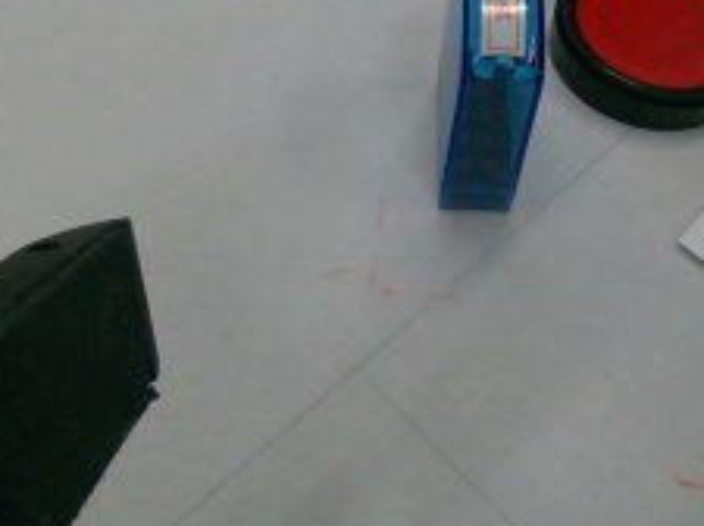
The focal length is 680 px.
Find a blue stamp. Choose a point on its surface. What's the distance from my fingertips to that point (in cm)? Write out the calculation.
Where the fingertips would meet: at (471, 280), depth ~ 10.8 cm
Blue stamp: at (489, 76), depth ~ 15.5 cm
Ahead = object depth - fingertip depth = 15.5 - 10.8 = 4.7 cm
Right of the fingertips ~ 0.6 cm
Down from the fingertips ~ -4.9 cm
Distance = sqrt(ahead**2 + right**2 + down**2) = sqrt(4.7**2 + 0.6**2 + (-4.9)**2) = 6.8 cm
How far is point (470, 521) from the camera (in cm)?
16.0
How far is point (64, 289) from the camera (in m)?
0.072
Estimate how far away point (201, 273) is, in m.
0.182
